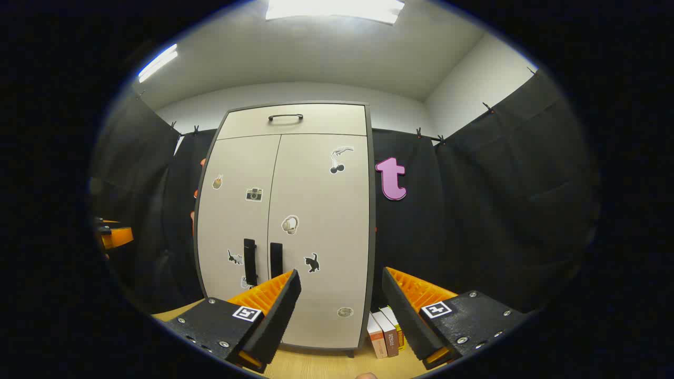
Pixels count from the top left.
Can you tell me which is farther away, the point at [355, 86] or the point at [360, 168]?
(a) the point at [360, 168]
(b) the point at [355, 86]
(b) the point at [355, 86]
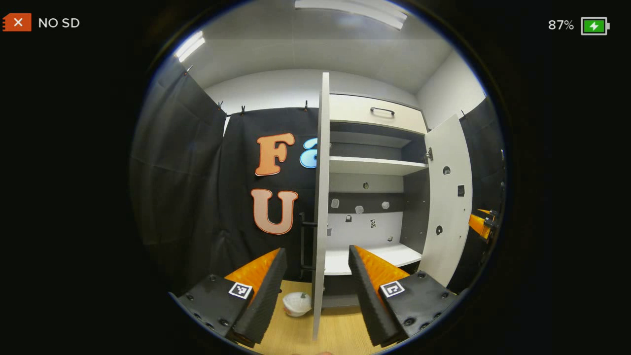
Can you tell me which is farther away, the point at [333, 246] or the point at [368, 67]?
(a) the point at [333, 246]
(b) the point at [368, 67]
(b) the point at [368, 67]
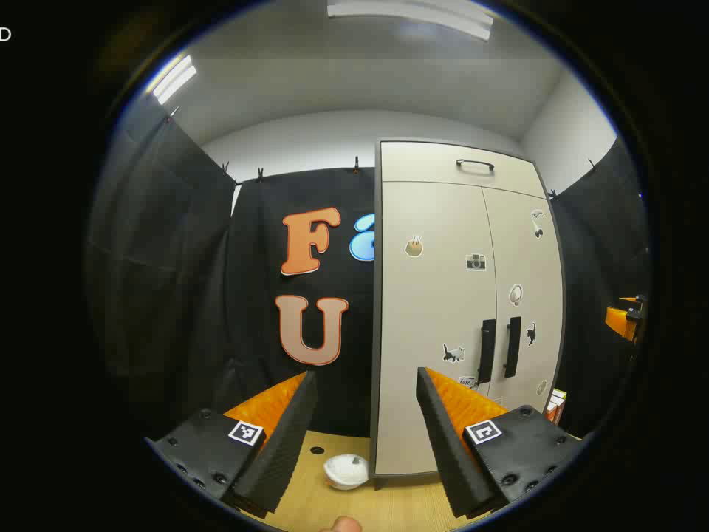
Can you tell me which is farther away, the point at [225, 273] or the point at [504, 196]?
(a) the point at [504, 196]
(b) the point at [225, 273]
(b) the point at [225, 273]
